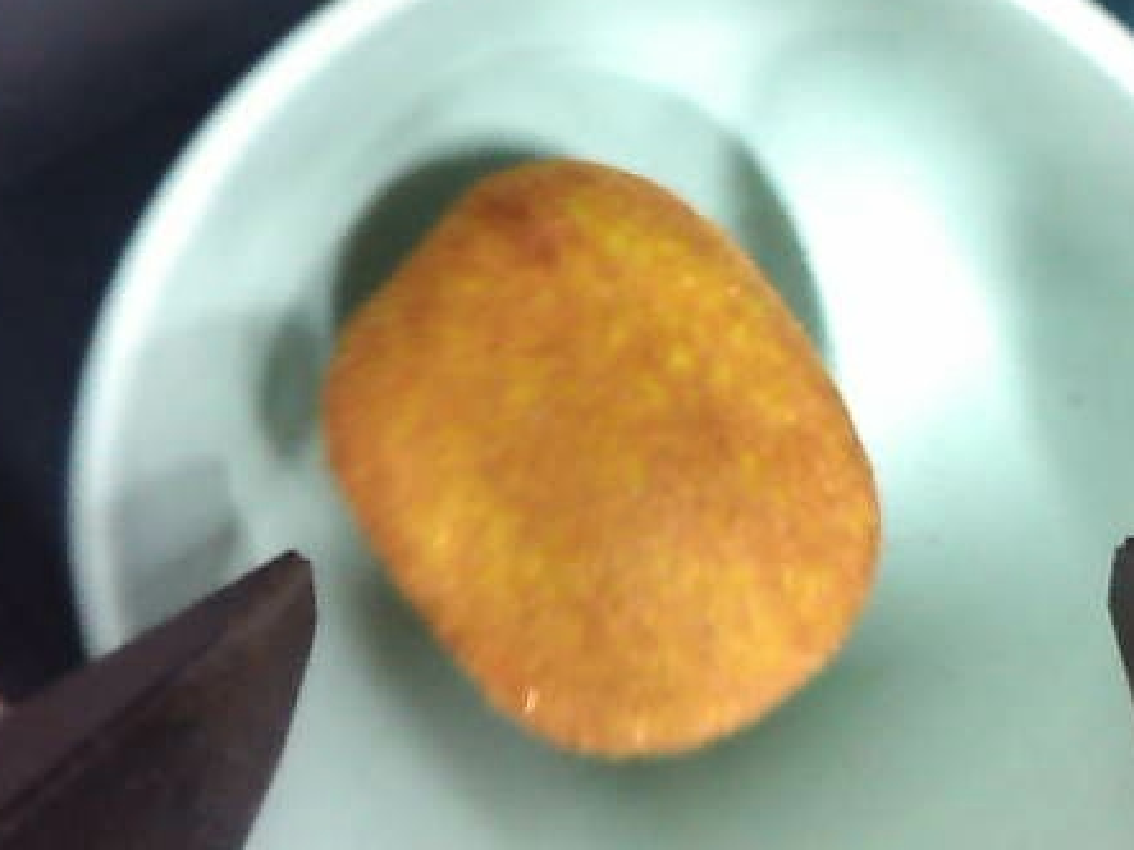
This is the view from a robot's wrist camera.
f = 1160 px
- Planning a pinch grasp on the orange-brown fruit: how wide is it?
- 5.5 cm
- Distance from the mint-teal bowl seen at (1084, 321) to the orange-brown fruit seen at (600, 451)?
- 7.3 cm
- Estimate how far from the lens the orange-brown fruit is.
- 12.6 cm
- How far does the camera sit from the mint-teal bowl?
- 16.0 cm
